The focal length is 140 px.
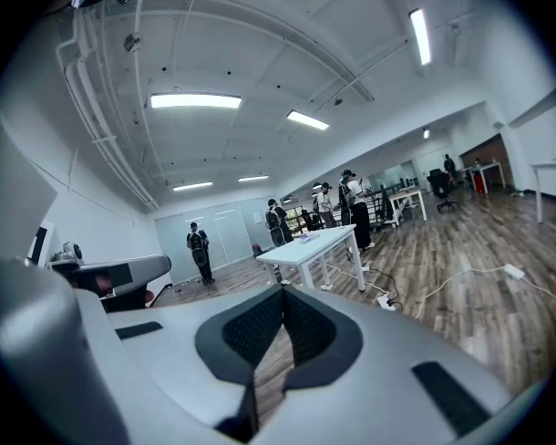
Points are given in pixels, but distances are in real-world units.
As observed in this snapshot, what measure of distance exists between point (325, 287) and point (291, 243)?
0.766 m

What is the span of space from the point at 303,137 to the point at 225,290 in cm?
488.2

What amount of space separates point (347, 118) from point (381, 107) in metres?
0.963

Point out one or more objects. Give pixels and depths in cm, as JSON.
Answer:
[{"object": "table", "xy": [320, 245], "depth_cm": 94.5}]

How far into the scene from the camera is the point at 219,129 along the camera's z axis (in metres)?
2.863

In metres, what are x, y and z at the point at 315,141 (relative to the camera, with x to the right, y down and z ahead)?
(1.214, -2.637, 3.996)

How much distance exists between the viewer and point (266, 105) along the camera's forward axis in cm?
250.4

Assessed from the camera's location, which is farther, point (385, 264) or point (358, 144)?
point (358, 144)

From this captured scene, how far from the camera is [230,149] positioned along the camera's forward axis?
3.834 meters

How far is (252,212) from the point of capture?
5657mm

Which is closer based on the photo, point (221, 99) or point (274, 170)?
point (221, 99)

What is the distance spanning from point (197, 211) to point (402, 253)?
18.526ft

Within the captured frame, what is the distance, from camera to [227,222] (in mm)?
5066

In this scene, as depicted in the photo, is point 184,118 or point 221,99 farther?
point 184,118

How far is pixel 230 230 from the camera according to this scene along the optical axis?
5.065 meters

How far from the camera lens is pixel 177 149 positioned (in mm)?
2929

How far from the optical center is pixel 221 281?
10.124 ft

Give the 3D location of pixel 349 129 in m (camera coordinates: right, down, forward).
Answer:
(1.933, -2.537, 3.050)
